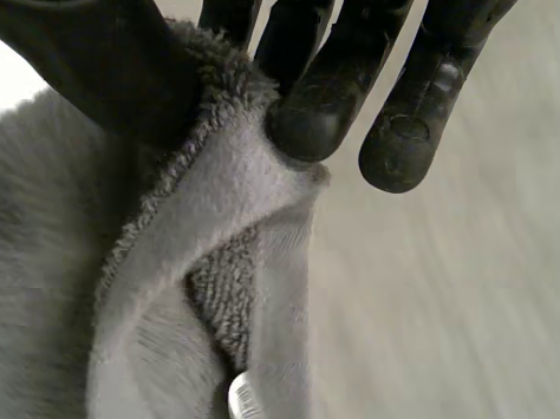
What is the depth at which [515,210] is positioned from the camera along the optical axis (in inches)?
22.03

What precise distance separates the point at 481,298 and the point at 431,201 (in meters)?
0.126

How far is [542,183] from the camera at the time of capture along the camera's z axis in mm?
553

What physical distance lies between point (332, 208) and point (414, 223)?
102mm

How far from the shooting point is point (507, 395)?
556 mm

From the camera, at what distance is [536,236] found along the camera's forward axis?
55.4 centimetres

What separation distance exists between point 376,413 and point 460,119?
0.374 metres

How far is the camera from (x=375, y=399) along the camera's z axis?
0.589m

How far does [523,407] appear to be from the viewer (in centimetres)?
55.2

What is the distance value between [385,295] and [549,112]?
287mm

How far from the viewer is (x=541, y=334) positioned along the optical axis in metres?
0.550

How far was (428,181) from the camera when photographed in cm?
58.3

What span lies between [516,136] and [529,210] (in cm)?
8.8

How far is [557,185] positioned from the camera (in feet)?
1.805

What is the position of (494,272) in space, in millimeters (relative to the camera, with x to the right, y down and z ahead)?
(249, 73, 563)

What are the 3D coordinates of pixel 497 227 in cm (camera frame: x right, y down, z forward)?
(25.5, 2.0, 56.4)

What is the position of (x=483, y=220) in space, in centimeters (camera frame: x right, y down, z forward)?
(24.0, 1.2, 56.8)

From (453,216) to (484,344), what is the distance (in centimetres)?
15.2
